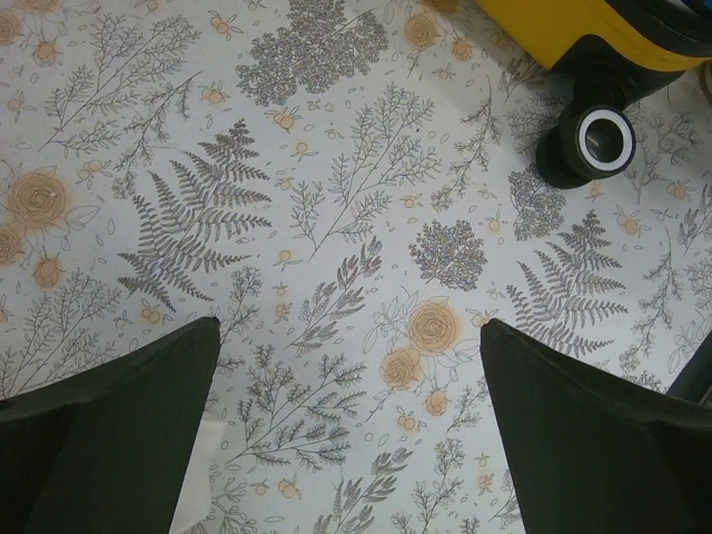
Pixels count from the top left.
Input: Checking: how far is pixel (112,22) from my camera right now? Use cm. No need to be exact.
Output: 34cm
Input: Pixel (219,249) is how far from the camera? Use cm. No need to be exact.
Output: 33cm
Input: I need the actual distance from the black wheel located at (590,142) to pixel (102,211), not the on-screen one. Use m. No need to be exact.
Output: 0.37m
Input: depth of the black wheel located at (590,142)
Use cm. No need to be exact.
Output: 32cm
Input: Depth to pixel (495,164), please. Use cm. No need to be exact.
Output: 36cm
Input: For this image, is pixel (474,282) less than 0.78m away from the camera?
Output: yes
